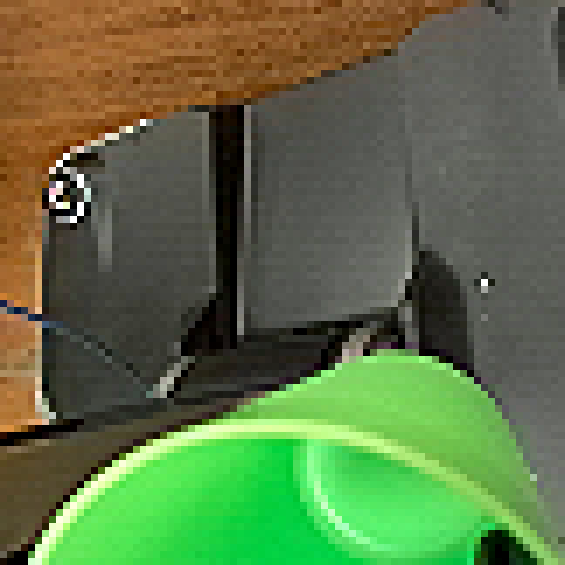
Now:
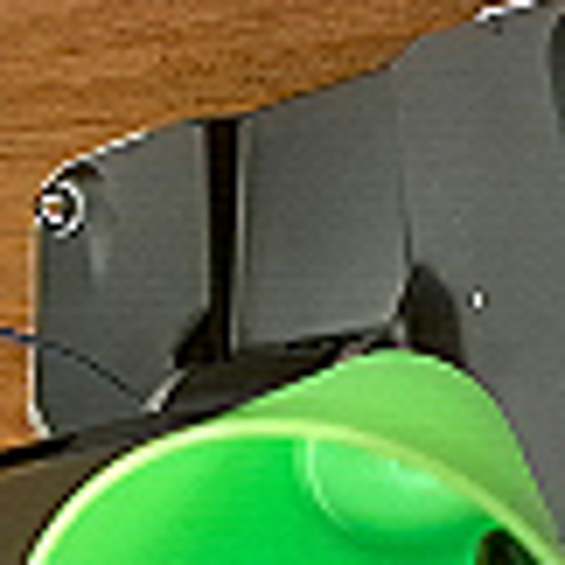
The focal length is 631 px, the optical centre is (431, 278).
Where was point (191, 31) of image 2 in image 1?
out of view
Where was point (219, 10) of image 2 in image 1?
out of view
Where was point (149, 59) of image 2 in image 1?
out of view
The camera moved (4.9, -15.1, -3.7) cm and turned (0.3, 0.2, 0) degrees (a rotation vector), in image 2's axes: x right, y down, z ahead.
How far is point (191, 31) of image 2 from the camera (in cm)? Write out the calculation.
Same point in image 1: out of view, so can't triangulate
Depth by eye: about 70.9 cm
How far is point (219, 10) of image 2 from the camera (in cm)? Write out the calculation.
Same point in image 1: out of view, so can't triangulate
Depth by eye: about 70.8 cm
